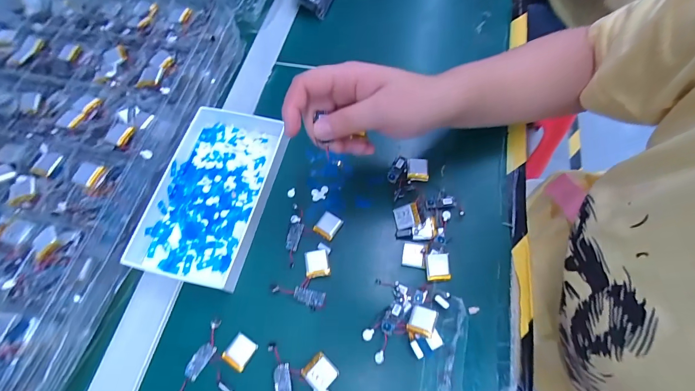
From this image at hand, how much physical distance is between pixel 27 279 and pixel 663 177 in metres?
0.492

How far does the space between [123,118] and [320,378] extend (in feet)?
1.029

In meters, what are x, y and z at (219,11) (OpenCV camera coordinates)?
(-0.149, -0.214, 0.383)

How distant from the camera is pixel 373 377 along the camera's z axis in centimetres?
26.0

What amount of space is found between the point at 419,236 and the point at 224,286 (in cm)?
18.4

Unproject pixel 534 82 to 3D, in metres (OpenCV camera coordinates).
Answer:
(0.172, -0.104, 0.304)

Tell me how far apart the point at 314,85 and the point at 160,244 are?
21.5 cm

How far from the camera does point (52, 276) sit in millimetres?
265

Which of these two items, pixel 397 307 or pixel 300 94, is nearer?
pixel 300 94

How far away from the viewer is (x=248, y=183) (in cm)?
34.0

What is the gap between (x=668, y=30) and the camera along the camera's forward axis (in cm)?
23.8

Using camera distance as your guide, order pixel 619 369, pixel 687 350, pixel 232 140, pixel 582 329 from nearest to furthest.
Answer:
pixel 687 350
pixel 619 369
pixel 582 329
pixel 232 140

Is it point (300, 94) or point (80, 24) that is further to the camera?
point (80, 24)

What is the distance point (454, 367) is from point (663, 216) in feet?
0.605

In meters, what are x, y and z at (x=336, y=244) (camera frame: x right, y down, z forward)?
(-0.011, 0.046, 0.310)

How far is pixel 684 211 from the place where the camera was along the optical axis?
0.711 ft

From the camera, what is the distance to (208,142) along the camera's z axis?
0.360m

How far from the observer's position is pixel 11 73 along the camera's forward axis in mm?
363

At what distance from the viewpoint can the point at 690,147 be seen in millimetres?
220

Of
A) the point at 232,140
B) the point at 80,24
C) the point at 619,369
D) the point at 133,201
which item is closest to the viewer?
the point at 619,369

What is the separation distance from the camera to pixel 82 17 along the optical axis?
0.395 metres

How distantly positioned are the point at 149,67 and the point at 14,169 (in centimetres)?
15.9

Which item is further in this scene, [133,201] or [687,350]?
[133,201]
